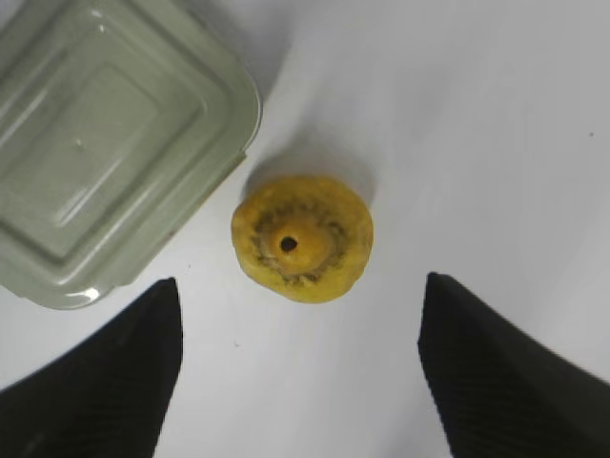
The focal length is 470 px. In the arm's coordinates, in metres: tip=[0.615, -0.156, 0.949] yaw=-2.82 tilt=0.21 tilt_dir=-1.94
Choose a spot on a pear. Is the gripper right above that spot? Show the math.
Pear: pixel (302, 239)
Going straight down, the gripper lands at: (272, 216)
Error right in the picture ≈ 0.010 m
Error up in the picture ≈ -0.004 m
Picture right, in the arm's axes = (cos(yaw), sin(yaw)) = (cos(-2.82), sin(-2.82)) = (-0.949, -0.316)
Picture up, in the arm's axes = (-sin(yaw), cos(yaw)) = (0.316, -0.949)
Move = error right * picture right + error up * picture up = 0.010 * (-0.949, -0.316) + (-0.004) * (0.316, -0.949) = (-0.011, 0.001) m
New position = tip + move = (0.615, -0.156) + (-0.011, 0.001) = (0.604, -0.155) m
Distance to move = sqrt((-0.011)^2 + 0.001^2) = 0.011 m
Lined up (within 0.02 m)? 0.011 < 0.02, so yes
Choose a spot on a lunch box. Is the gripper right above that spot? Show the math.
Lunch box: pixel (106, 144)
Going straight down, the gripper lands at: (272, 216)
Error right in the picture ≈ -0.069 m
Error up in the picture ≈ 0.031 m
Picture right, in the arm's axes = (cos(yaw), sin(yaw)) = (cos(-2.82), sin(-2.82)) = (-0.949, -0.316)
Picture up, in the arm's axes = (-sin(yaw), cos(yaw)) = (0.316, -0.949)
Move = error right * picture right + error up * picture up = -0.069 * (-0.949, -0.316) + 0.031 * (0.316, -0.949) = (0.075, -0.008) m
New position = tip + move = (0.615, -0.156) + (0.075, -0.008) = (0.690, -0.164) m
Distance to move = sqrt(0.075^2 + (-0.008)^2) = 0.075 m
Lined up (within 0.02 m)? 0.075 >= 0.02, so no
